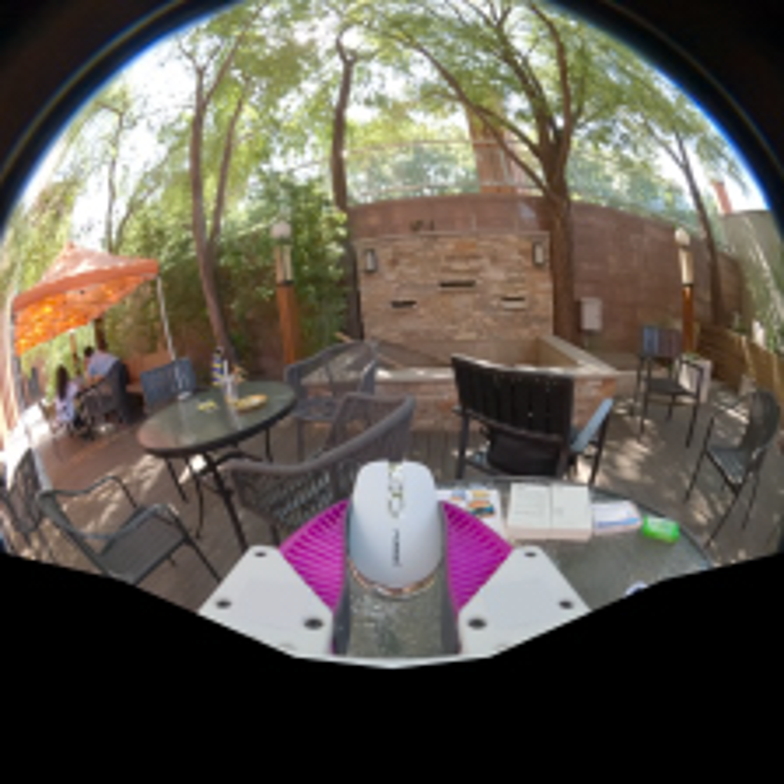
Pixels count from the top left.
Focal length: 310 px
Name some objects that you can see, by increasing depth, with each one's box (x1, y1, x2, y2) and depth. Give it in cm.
1. round glass patio table: [346, 476, 714, 662], 31.0 cm
2. open book: [508, 483, 595, 542], 44.5 cm
3. gray wicker armchair: [220, 392, 416, 546], 84.2 cm
4. black metal chair: [452, 354, 612, 483], 95.5 cm
5. round glass patio table: [136, 382, 298, 553], 100.7 cm
6. gray wicker armchair: [284, 340, 378, 458], 233.0 cm
7. lamp post: [270, 220, 301, 364], 296.7 cm

